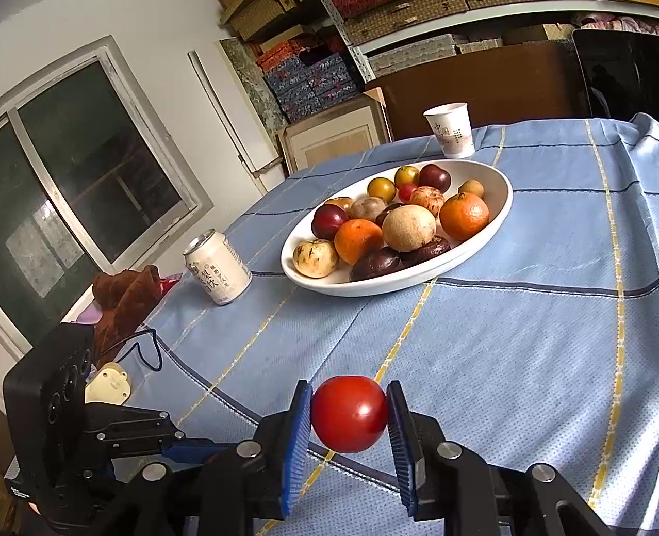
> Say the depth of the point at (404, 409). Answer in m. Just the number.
0.095
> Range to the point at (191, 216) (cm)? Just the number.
145.9
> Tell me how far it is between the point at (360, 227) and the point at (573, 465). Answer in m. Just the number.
0.255
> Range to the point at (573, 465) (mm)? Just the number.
98
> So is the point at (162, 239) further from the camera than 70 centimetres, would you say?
yes
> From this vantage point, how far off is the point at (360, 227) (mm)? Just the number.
296
